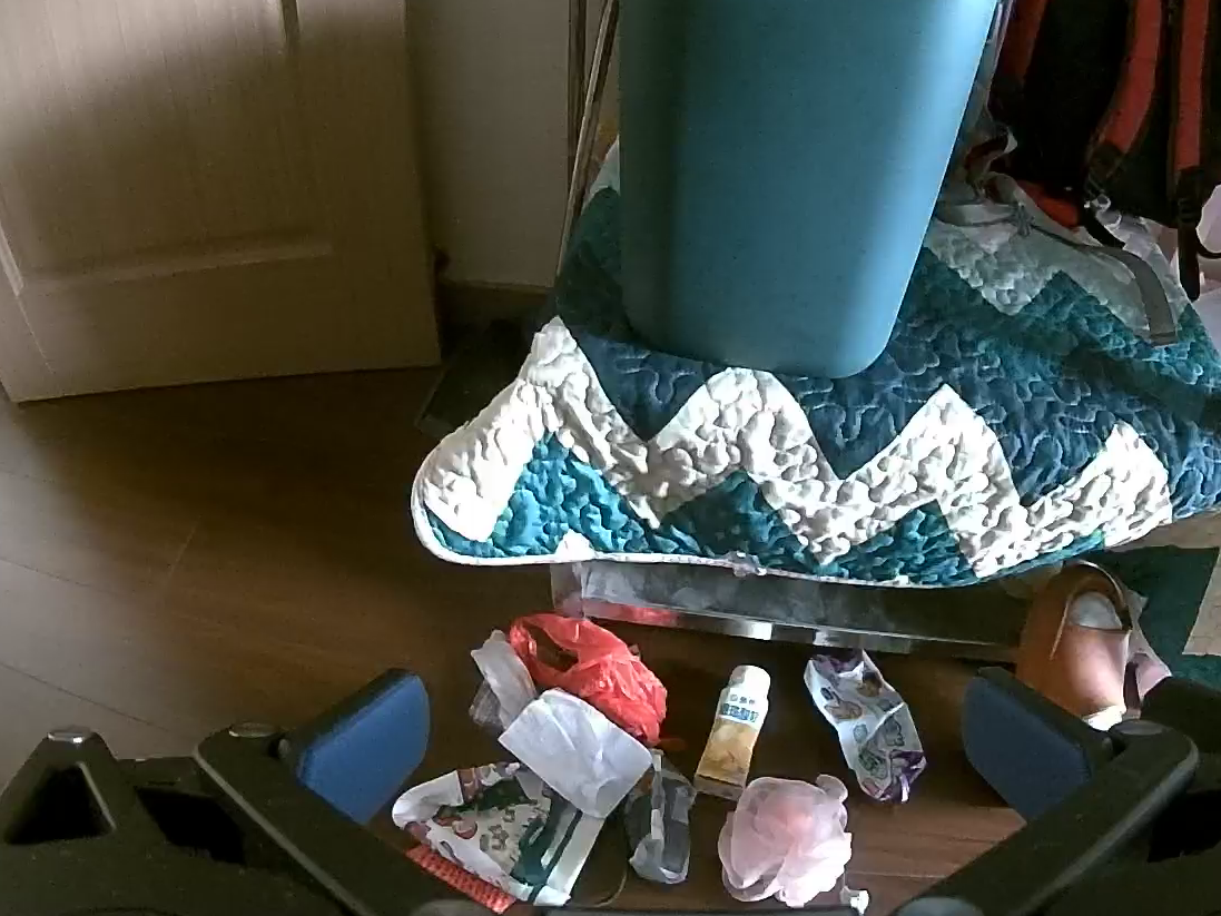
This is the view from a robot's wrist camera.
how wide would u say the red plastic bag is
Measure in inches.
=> 2.8
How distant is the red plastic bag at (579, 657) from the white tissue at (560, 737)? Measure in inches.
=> 3.1
